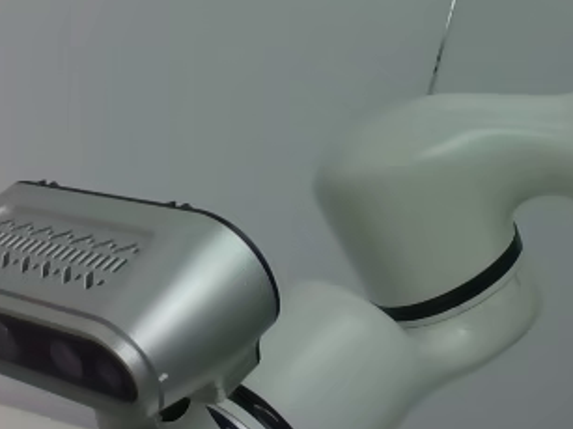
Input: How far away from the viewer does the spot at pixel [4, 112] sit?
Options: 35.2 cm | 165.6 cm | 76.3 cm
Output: 76.3 cm
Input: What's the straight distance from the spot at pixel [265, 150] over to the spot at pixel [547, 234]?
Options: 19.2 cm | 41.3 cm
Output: 19.2 cm
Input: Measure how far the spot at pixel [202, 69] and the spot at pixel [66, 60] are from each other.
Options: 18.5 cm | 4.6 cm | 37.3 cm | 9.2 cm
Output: 9.2 cm
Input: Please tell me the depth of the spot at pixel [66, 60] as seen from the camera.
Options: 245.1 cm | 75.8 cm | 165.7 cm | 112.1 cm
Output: 75.8 cm
